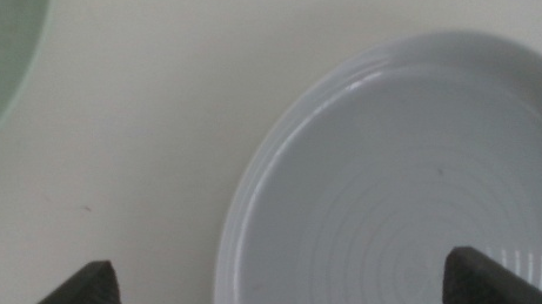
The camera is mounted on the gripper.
Is point [427, 54] nearer to the camera than point [168, 94], or the other way round? point [168, 94]
Which is further into the scene, point [21, 94] or the pale grey bowl at [433, 209]? pale grey bowl at [433, 209]
which one closer to camera, point [200, 132] or point [495, 34]? point [200, 132]
Is the separation between point [285, 83] and the camera under 0.09 metres? (yes/no) no
How far into the scene is point [464, 34], counting from the camera, in metres? Digits only. 0.225
